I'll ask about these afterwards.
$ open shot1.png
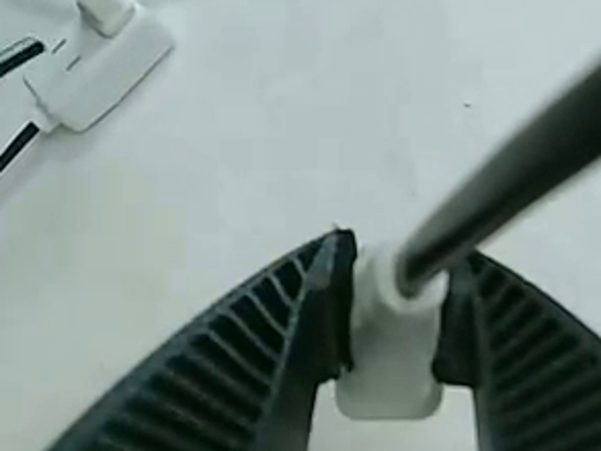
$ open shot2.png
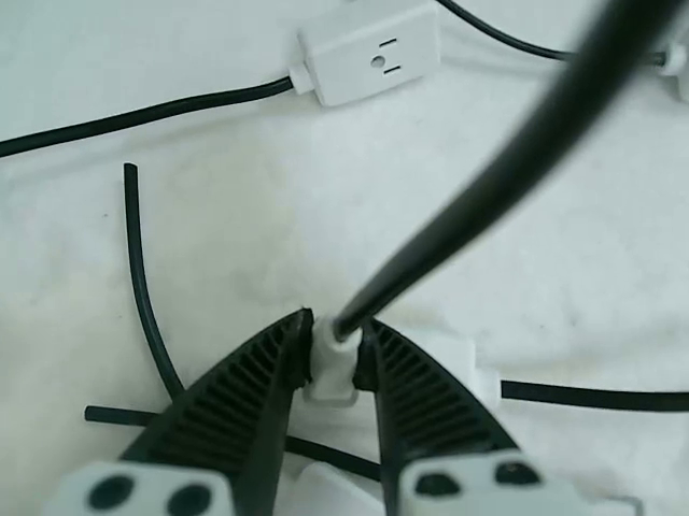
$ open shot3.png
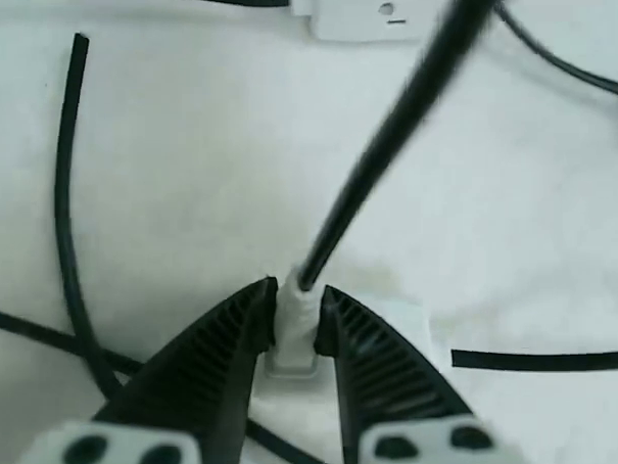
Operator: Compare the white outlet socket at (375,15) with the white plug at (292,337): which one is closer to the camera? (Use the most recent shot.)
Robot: the white plug
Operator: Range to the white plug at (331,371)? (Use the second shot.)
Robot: 12.3cm
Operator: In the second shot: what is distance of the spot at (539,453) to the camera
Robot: 14.4cm
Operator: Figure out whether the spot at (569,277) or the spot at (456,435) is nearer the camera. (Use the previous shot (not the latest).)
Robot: the spot at (456,435)
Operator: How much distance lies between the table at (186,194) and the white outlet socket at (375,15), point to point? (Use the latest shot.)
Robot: 9.9cm
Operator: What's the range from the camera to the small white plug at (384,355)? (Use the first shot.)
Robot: 12.7cm
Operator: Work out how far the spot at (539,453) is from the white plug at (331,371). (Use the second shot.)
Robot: 7.0cm
